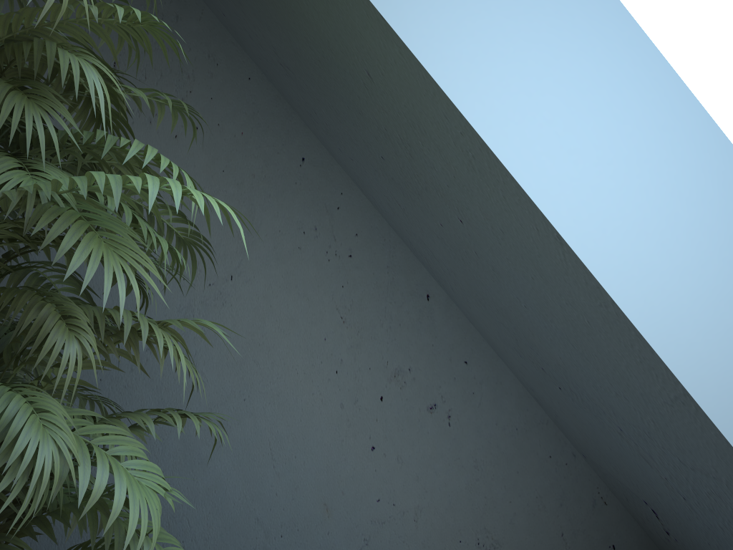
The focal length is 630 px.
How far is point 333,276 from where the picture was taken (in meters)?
2.10

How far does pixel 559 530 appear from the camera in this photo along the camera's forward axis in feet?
7.13

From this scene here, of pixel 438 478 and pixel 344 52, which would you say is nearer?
pixel 344 52

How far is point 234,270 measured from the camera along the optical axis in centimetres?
207

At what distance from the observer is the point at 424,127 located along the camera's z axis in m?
1.20

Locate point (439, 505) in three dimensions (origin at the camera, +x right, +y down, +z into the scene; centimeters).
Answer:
(24, 77, 213)

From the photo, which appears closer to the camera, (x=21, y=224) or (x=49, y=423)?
(x=49, y=423)

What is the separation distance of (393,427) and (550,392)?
536 millimetres

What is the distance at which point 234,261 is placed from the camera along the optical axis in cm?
207

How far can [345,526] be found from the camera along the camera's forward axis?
209 centimetres

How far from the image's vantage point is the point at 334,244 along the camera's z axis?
6.91 ft

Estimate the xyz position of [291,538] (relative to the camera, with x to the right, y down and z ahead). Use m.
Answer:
(-0.24, 0.86, 2.07)

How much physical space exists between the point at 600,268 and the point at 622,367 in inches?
11.5

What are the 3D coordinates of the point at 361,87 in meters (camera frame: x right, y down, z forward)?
(-0.01, -0.40, 1.34)

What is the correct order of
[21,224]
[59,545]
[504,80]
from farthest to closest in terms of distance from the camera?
[59,545], [504,80], [21,224]

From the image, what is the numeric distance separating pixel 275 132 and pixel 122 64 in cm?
53

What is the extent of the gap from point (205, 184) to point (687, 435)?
5.06ft

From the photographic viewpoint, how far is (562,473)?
7.15 ft

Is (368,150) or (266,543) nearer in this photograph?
(368,150)

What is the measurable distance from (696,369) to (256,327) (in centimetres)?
136

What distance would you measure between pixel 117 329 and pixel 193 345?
1057 millimetres

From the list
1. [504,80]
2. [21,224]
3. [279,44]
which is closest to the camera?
[21,224]

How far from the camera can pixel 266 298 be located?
2.08 metres
